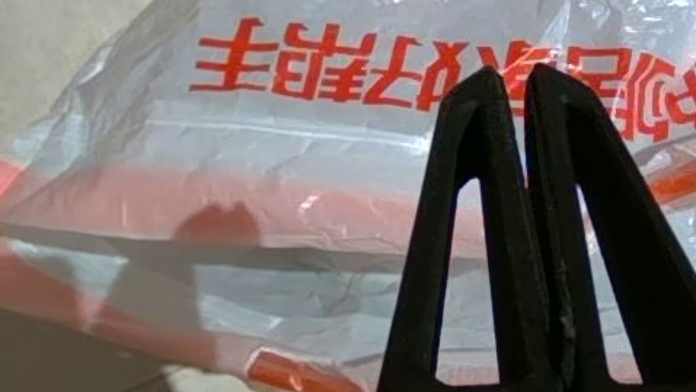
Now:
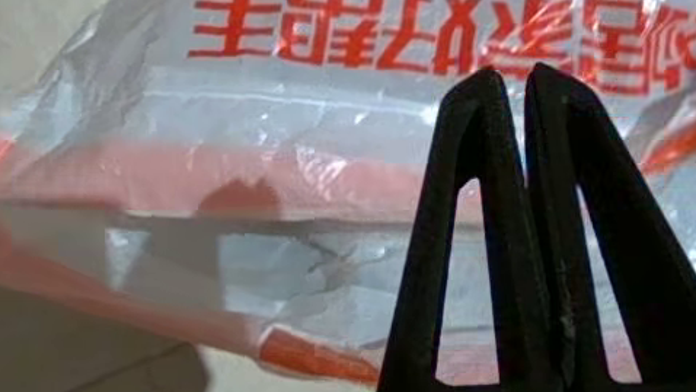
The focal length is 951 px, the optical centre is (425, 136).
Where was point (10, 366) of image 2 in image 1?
[16, 390]
